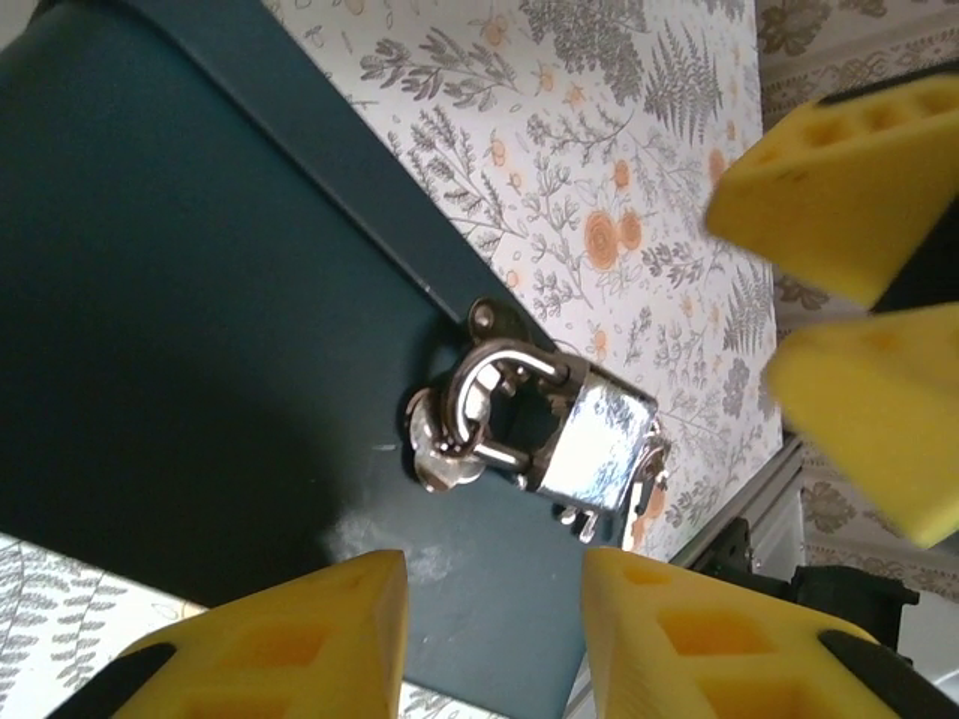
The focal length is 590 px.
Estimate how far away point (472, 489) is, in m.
0.116
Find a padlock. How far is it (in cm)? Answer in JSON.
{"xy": [588, 465], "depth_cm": 12.0}
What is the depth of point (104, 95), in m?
0.071
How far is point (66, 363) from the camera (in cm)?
7.0
